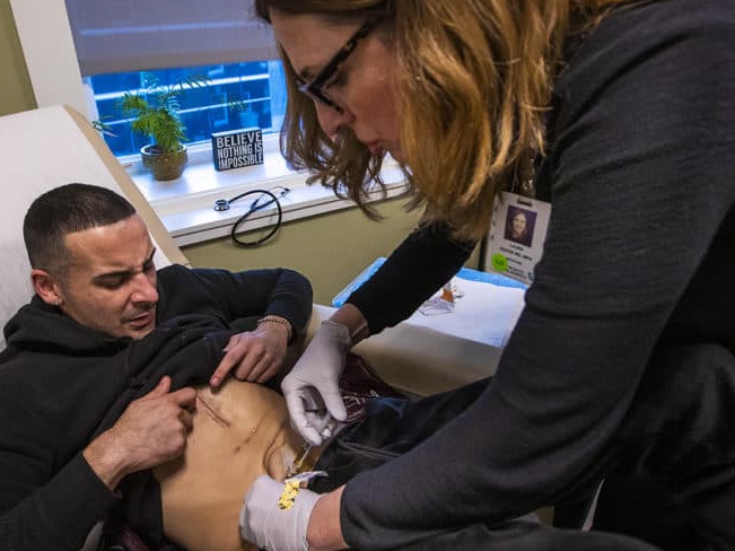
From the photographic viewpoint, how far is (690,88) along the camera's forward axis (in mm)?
494

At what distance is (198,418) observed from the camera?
1.04m

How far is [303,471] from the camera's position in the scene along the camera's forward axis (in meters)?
0.98

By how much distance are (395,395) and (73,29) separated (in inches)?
54.1

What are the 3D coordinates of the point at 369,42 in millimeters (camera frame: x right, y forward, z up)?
(2, 608, 254)

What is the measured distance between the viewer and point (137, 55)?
1.67m

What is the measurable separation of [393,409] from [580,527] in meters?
0.36

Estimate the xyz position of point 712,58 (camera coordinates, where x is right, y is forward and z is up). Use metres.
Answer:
(0.29, 0.49, 0.18)

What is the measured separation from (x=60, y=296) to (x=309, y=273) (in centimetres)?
110

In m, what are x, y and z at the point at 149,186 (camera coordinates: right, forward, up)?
(-0.75, 1.88, 0.30)

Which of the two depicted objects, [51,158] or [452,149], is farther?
[51,158]

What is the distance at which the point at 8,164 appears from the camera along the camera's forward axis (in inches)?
46.6

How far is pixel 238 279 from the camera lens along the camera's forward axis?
4.58ft

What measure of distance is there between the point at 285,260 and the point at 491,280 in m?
0.72

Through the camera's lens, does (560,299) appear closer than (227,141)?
Yes

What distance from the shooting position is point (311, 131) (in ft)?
3.07

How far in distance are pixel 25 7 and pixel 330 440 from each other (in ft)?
4.22

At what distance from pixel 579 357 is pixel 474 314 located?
1193 millimetres

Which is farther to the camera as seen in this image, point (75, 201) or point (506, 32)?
point (75, 201)

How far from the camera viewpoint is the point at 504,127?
2.00 feet

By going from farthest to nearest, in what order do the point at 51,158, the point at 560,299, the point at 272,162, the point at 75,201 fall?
the point at 272,162, the point at 51,158, the point at 75,201, the point at 560,299

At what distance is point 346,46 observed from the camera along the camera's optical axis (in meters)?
0.61

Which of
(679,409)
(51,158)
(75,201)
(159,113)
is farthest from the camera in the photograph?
(159,113)
